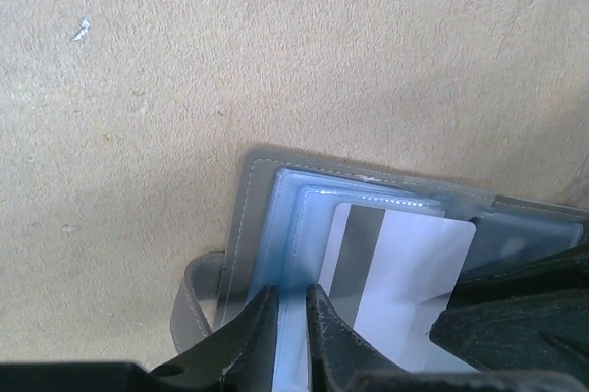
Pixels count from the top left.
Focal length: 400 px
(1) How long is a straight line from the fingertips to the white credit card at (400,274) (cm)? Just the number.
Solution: 4.3
